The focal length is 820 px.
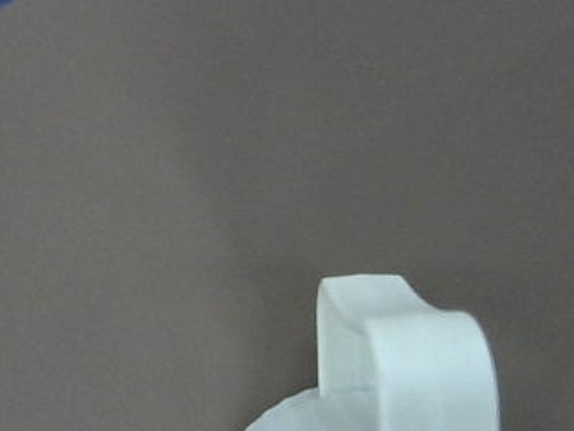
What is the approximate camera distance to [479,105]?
8.29 inches

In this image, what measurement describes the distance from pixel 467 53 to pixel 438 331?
9.8cm

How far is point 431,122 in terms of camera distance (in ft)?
0.688

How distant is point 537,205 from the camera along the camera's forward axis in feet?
0.699

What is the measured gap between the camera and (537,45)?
0.693ft

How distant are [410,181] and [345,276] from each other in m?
0.029

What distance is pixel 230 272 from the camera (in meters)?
0.207

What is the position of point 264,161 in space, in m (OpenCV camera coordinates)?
(-0.006, -0.013, 0.206)

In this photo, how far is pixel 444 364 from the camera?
129 mm

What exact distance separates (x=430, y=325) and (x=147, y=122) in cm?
9.8

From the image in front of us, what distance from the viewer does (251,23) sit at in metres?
0.204

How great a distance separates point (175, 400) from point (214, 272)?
34mm

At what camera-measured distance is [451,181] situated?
21.1cm

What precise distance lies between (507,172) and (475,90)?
22 mm

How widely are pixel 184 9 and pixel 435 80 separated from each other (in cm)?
6.5

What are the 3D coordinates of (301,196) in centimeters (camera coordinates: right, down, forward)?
(0.3, -0.5, 20.7)

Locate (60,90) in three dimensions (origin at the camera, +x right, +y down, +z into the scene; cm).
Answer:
(-5.6, -3.1, 20.1)

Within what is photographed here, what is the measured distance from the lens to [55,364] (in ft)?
0.668
